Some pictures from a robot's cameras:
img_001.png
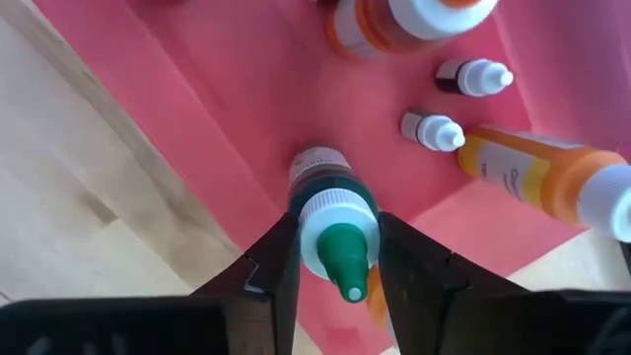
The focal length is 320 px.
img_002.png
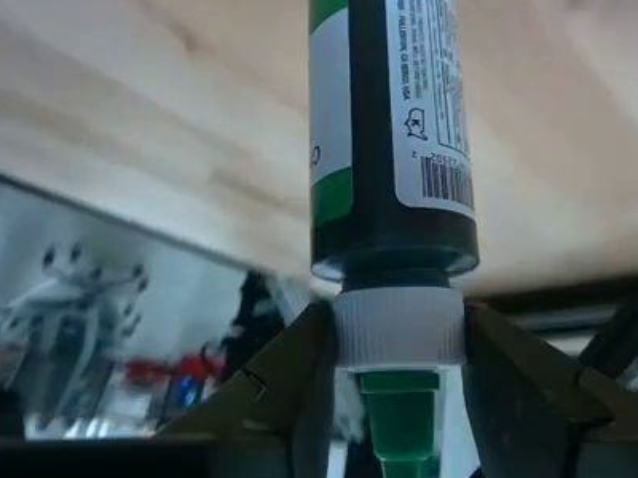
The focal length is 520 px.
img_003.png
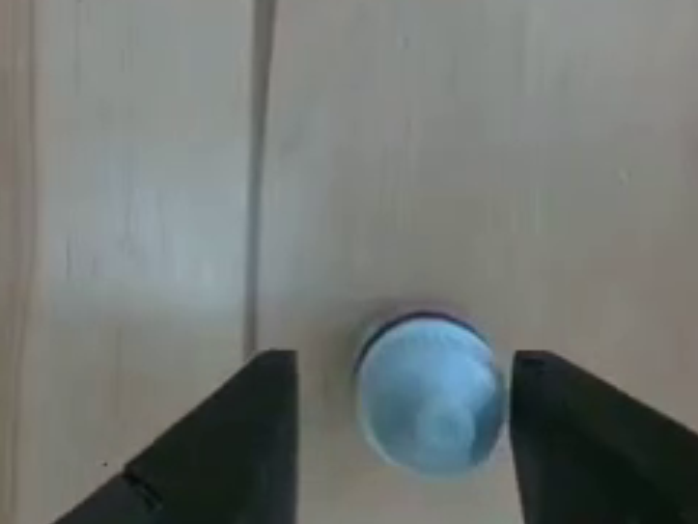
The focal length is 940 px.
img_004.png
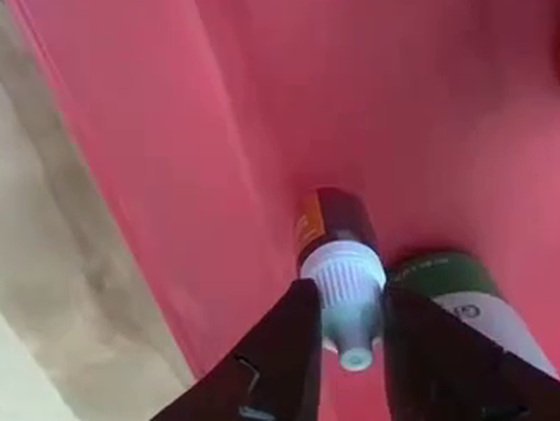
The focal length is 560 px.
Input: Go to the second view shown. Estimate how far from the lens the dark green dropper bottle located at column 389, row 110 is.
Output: 96 millimeters.
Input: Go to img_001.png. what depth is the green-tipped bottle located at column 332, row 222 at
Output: The green-tipped bottle located at column 332, row 222 sits about 95 millimeters away.
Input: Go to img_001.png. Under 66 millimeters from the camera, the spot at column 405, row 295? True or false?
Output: false
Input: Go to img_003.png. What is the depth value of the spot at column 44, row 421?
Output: The spot at column 44, row 421 sits about 142 millimeters away.
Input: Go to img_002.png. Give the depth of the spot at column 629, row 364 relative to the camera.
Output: 280 millimeters from the camera.
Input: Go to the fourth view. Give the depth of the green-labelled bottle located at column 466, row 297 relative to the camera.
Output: The camera is 136 millimeters from the green-labelled bottle located at column 466, row 297.
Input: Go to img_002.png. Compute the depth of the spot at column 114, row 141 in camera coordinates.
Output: 247 millimeters from the camera.
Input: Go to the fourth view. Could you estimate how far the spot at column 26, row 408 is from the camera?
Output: It's roughly 175 millimeters from the lens.
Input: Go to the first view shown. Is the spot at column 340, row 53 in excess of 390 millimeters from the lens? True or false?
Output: false
